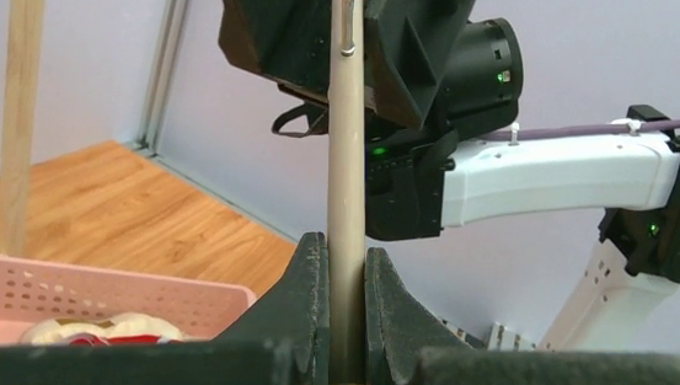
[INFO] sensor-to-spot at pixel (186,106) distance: 99.7 centimetres.
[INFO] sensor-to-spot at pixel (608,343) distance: 47.6 centimetres.
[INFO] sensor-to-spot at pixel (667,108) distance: 69.1 centimetres.
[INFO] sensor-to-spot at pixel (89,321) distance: 56.0 centimetres.
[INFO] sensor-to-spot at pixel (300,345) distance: 8.0 centimetres.
